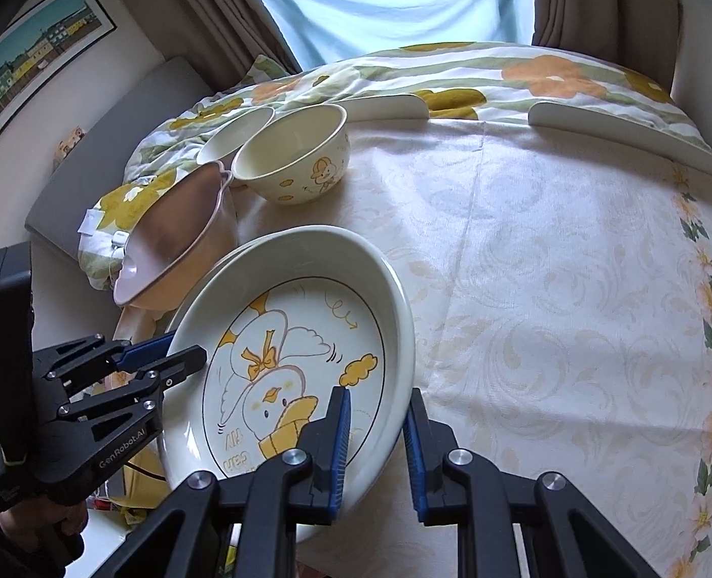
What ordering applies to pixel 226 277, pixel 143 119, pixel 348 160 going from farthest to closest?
pixel 143 119, pixel 348 160, pixel 226 277

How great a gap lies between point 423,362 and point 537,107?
24.3 centimetres

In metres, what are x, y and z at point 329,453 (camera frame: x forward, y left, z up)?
(0.078, 0.008, -0.045)

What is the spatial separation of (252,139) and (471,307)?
258mm

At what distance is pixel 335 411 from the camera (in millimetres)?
97

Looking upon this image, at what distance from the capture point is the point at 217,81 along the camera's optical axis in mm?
1201

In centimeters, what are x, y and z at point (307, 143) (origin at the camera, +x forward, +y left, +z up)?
(28.4, 4.9, 14.5)

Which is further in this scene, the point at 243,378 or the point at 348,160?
the point at 348,160

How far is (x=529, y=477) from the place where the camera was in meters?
0.116

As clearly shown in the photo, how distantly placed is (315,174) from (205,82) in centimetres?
155.1

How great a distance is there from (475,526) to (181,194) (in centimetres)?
36.0

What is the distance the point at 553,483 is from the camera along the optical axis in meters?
0.056

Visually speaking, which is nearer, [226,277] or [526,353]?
[526,353]

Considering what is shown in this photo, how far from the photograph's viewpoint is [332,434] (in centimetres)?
8.6

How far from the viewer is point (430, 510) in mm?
59

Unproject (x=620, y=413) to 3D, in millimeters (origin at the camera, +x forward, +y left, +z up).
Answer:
(110, -139, -62)

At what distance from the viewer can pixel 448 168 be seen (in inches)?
9.01

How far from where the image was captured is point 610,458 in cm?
10.1

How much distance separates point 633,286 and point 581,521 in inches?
6.44

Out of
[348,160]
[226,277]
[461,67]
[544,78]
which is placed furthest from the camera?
[461,67]

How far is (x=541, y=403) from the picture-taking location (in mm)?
132

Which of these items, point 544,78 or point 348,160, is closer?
point 348,160

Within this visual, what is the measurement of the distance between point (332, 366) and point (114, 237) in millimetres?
829
